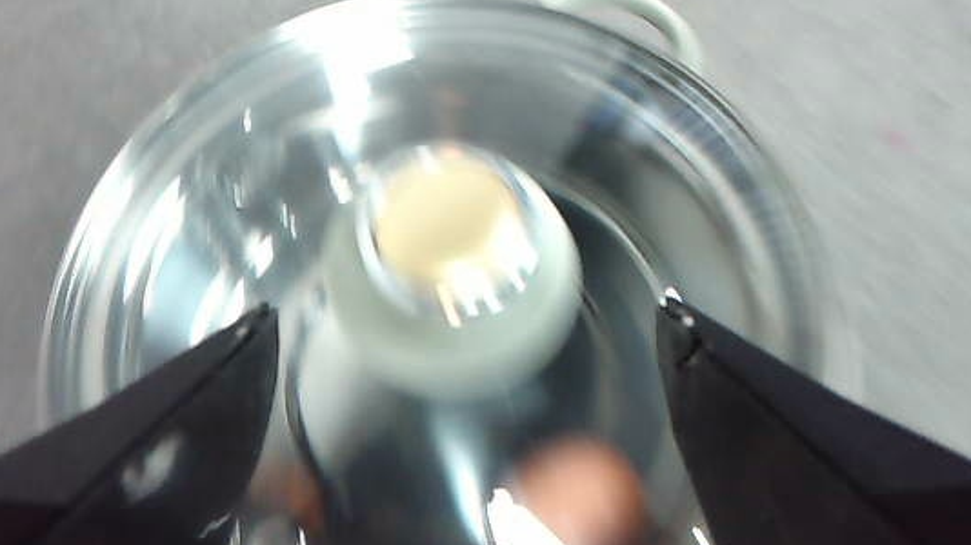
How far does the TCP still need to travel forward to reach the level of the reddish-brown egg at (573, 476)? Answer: ~5.1 inches
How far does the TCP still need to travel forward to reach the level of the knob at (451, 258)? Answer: ~2.7 inches
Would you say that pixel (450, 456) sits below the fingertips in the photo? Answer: yes
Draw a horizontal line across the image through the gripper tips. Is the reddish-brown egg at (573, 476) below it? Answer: yes
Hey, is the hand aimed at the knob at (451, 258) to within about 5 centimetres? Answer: yes
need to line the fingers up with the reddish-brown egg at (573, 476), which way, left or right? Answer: right
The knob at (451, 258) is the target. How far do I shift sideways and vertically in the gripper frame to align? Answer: 0.2 inches left, 0.9 inches down
